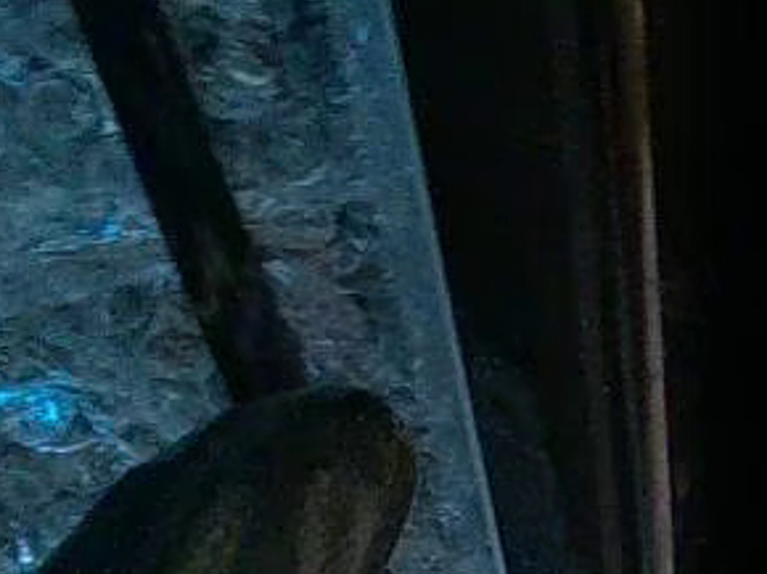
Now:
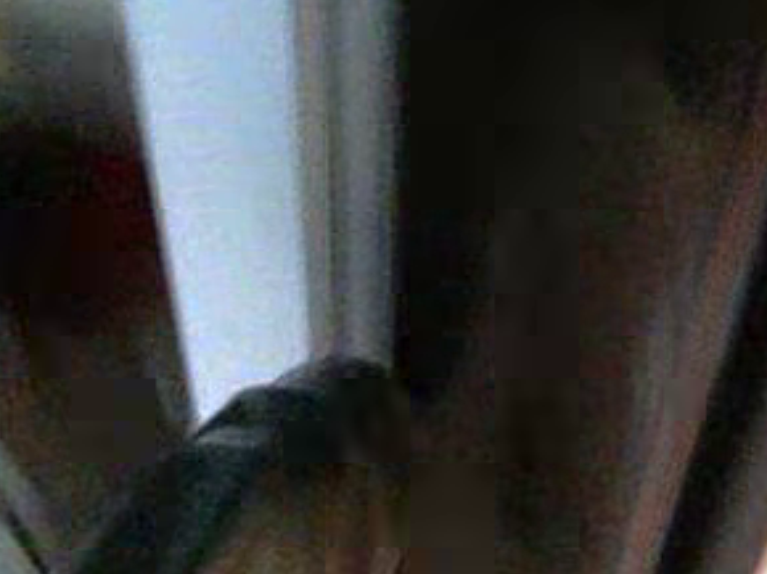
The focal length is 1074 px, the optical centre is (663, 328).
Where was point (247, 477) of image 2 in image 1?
on the gripper
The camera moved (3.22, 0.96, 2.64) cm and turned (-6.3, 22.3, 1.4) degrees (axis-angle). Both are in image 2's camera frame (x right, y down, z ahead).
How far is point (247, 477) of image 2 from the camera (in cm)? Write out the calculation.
Same point in image 1: it moves with the camera, so can't triangulate
Depth ≈ 7.0 cm
